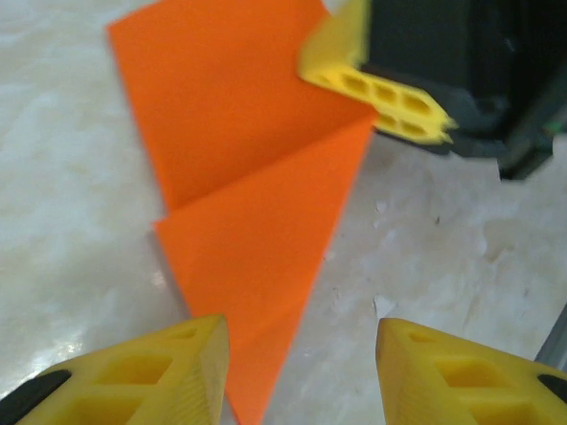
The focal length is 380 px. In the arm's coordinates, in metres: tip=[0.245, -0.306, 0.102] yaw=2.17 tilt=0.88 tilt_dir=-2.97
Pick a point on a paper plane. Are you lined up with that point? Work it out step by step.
Paper plane: at (240, 157)
Where the gripper would land if lowered straight down: (240, 331)
Offset right in the picture ≈ -0.006 m
Offset up in the picture ≈ 0.065 m
Picture right, in the arm's axes = (cos(yaw), sin(yaw)) = (cos(2.17), sin(2.17)) = (-0.564, 0.826)
Picture up, in the arm's axes = (-sin(yaw), cos(yaw)) = (-0.826, -0.564)
Move = offset right * picture right + offset up * picture up = -0.006 * (-0.564, 0.826) + 0.065 * (-0.826, -0.564) = (-0.050, -0.042) m
New position = tip + move = (0.245, -0.306) + (-0.050, -0.042) = (0.195, -0.348) m
Distance to move = sqrt((-0.050)^2 + (-0.042)^2) = 0.065 m
Lined up (within 0.02 m)? 0.065 >= 0.02, so no
